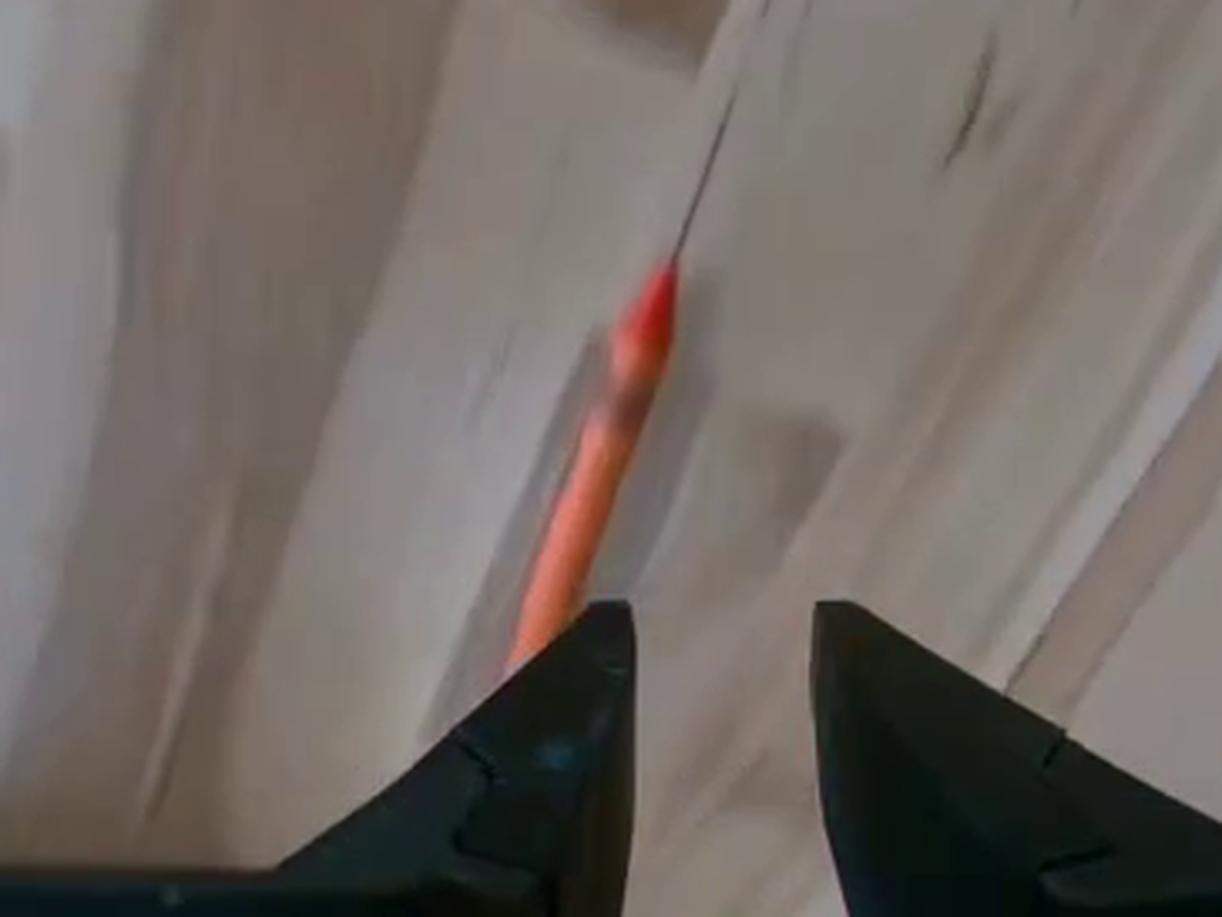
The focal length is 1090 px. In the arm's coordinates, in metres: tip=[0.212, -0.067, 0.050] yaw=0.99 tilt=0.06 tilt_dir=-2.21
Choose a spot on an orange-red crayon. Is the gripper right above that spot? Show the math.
Orange-red crayon: pixel (585, 478)
Going straight down, the gripper lands at: (727, 449)
Gap right in the image ≈ -0.023 m
Gap up in the image ≈ -0.005 m
Image right, in the arm's axes = (cos(yaw), sin(yaw)) = (cos(0.99), sin(0.99)) = (0.549, 0.836)
Image up, in the arm's axes = (-sin(yaw), cos(yaw)) = (-0.836, 0.549)
Move = gap right × image right + gap up × image up = -0.023 × (0.549, 0.836) + (-0.005) × (-0.836, 0.549) = (-0.008, -0.022) m
New position = tip + move = (0.212, -0.067) + (-0.008, -0.022) = (0.204, -0.089) m
Distance to move = √((-0.008)² + (-0.022)²) = 0.023 m
Lined up (within 0.02 m)? 0.023 ≥ 0.02, so no
